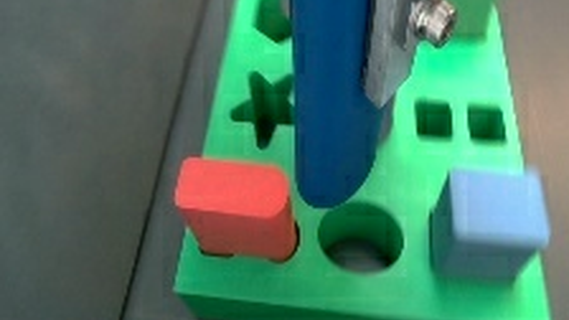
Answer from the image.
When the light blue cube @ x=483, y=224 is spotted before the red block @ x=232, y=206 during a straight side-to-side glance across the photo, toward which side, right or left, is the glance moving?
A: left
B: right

A: left

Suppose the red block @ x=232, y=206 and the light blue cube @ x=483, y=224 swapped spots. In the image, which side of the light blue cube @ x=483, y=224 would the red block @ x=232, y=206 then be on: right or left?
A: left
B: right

B: right

